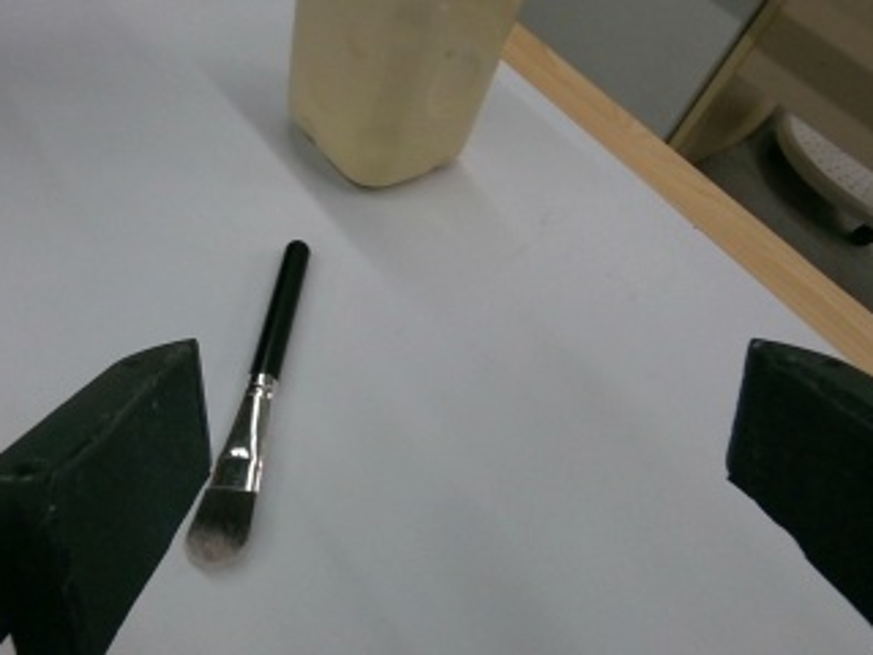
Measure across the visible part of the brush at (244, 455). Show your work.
Physical size ≈ 11.1 cm
Endpoints: (207, 565), (299, 297)
Apparent size = √((299 − 207)² + (565 − 297)²) = 283 px
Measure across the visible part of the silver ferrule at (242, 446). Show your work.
Physical size ≈ 4.4 cm
Endpoints: (234, 486), (259, 374)
Apparent size = √((259 − 234)² + (486 − 374)²) = 115 px
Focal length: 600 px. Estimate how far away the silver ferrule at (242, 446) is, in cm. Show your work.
Depth = focal length × physical size / apparent size = 600 × 4.4 / 115 = 23.0 cm
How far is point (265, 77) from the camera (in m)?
0.349
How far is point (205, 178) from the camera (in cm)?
29.0
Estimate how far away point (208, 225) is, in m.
0.273
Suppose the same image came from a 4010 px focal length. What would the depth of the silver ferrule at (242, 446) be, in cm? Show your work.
Depth = focal length × physical size / apparent size = 4010 × 4.4 / 115 = 153.4 cm
